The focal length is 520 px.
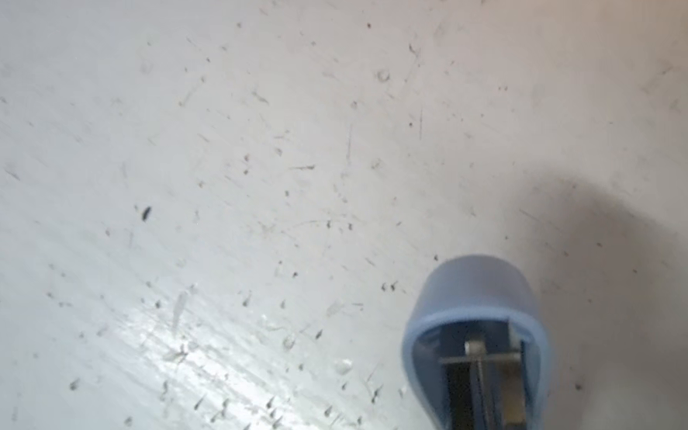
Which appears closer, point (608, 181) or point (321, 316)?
point (608, 181)

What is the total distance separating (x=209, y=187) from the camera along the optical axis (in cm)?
16.8

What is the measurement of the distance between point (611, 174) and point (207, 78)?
12.2 centimetres

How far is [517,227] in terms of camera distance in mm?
139

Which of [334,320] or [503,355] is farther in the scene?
[334,320]

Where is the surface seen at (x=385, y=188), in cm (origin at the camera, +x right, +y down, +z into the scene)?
(1.3, -0.7, 15.1)

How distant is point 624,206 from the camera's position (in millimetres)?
130

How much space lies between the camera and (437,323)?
0.293 feet

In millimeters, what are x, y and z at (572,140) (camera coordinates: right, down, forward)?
(64, -19, 135)

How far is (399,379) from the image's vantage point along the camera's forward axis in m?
0.147

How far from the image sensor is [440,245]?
14.5cm

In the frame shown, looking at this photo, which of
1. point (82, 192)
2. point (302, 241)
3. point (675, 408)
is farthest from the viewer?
point (82, 192)

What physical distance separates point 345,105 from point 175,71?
54 millimetres

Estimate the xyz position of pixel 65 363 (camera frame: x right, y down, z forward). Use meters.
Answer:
(-0.076, 0.039, 0.179)

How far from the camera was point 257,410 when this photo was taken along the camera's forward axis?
16.0 centimetres

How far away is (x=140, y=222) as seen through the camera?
0.174 meters

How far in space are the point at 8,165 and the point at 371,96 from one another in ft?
0.370

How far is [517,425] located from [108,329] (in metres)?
0.121

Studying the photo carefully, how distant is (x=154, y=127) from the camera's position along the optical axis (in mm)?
175

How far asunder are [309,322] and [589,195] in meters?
0.085

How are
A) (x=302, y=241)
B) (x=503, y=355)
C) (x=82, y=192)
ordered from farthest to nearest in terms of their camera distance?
1. (x=82, y=192)
2. (x=302, y=241)
3. (x=503, y=355)
